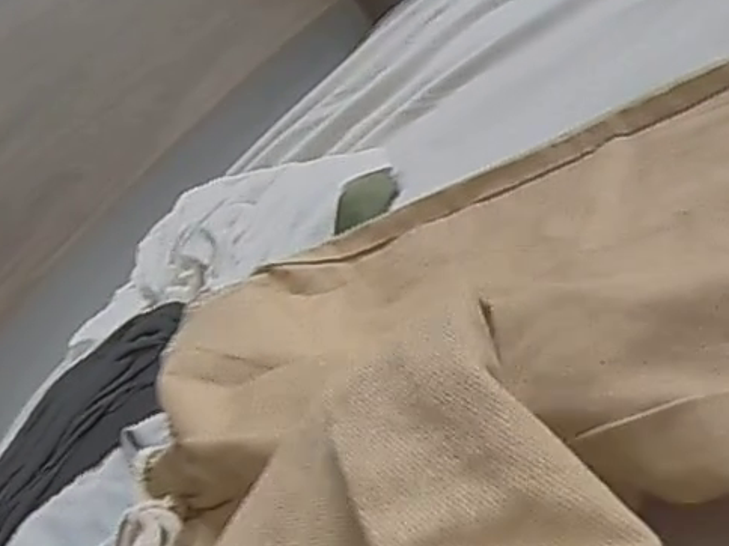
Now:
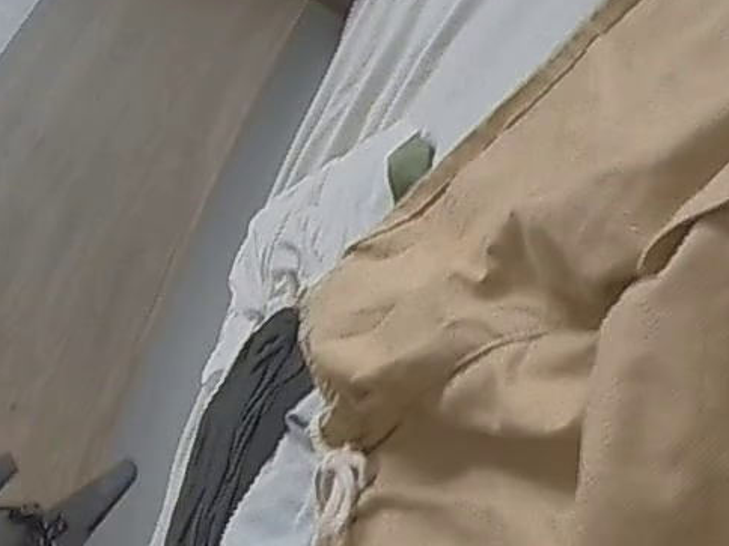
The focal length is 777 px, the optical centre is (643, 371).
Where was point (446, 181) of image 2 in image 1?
[394, 234]
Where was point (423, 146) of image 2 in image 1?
[387, 185]
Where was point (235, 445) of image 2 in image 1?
[68, 434]
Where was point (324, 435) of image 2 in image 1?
[149, 476]
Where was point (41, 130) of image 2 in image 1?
[29, 15]
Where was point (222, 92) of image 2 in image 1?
[223, 51]
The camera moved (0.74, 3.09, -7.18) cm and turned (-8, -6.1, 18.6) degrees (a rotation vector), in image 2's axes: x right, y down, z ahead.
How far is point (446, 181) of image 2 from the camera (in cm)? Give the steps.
In image 1: (394, 234)
Lens distortion: too large to triangulate
Depth ≈ 48.9 cm
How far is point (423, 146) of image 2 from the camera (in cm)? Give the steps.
In image 1: (387, 185)
Lens distortion: too large to triangulate
Depth ≈ 57.5 cm
